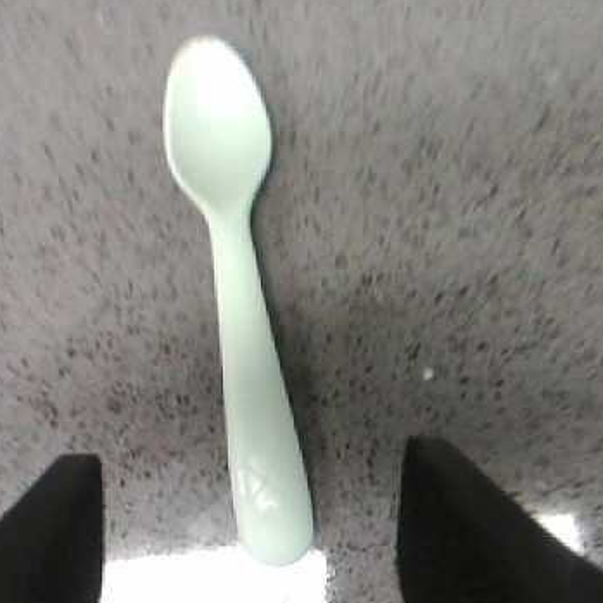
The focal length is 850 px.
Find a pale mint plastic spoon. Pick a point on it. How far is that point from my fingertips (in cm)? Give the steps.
Where the fingertips would meet: at (250, 506), depth ≈ 12.0 cm
Pale mint plastic spoon: at (215, 109), depth ≈ 26.1 cm
Ahead = object depth − fingertip depth = 26.1 − 12.0 = 14.1 cm
Right of the fingertips ≈ -1.1 cm
Down from the fingertips ≈ -8.7 cm
Straight-line distance = √(ahead² + right² + down²) = √(14.1² + (-1.1)² + (-8.7)²) = 16.6 cm
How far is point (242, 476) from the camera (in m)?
0.247
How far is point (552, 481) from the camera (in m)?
0.244
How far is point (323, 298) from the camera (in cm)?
25.9
